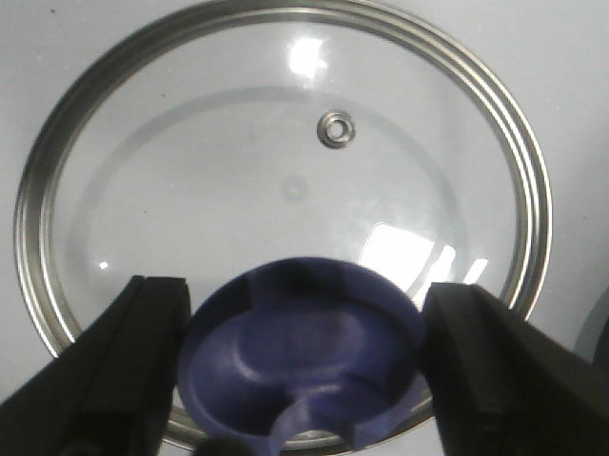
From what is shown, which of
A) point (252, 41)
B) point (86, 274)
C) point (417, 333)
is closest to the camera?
point (417, 333)

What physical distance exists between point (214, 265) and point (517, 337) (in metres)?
0.137

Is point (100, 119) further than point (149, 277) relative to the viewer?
Yes

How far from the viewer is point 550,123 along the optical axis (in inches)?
7.55

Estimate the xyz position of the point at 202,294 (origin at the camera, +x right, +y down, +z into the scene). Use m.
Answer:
(-0.045, 0.038, 0.203)

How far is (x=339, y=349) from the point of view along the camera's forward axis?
3.97 inches

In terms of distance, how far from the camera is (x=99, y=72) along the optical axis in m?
0.172

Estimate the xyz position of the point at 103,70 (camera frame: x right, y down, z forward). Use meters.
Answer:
(-0.074, -0.050, 0.172)

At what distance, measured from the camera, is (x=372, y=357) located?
0.101m

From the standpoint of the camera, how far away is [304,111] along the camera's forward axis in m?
0.182

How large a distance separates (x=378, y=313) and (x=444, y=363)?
1.6cm

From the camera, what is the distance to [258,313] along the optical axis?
9.9 cm

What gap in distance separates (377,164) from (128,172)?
0.099 m

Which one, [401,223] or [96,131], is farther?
[401,223]

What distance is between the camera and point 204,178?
0.187 metres

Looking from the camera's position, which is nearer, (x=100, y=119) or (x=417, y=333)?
(x=417, y=333)

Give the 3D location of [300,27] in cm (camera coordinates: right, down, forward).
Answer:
(-0.2, -6.7, 17.3)

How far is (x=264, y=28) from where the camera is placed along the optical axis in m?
0.172

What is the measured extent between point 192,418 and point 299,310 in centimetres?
3.2

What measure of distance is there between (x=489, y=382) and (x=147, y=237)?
0.149 metres

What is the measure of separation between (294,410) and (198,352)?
0.024 m

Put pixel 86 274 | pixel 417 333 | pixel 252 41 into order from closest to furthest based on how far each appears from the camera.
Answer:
1. pixel 417 333
2. pixel 252 41
3. pixel 86 274

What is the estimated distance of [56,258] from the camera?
0.192 meters
